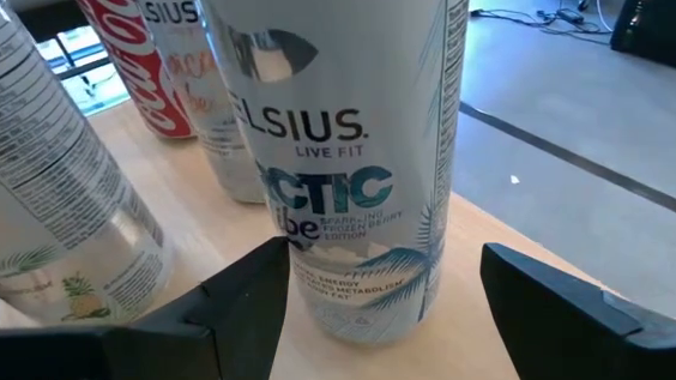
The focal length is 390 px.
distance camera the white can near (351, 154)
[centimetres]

7.9 cm

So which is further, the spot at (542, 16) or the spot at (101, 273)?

The spot at (542, 16)

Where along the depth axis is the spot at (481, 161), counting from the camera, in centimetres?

173.2 cm

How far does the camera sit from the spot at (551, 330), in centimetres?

7.5 cm

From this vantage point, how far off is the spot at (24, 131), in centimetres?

11.0 cm

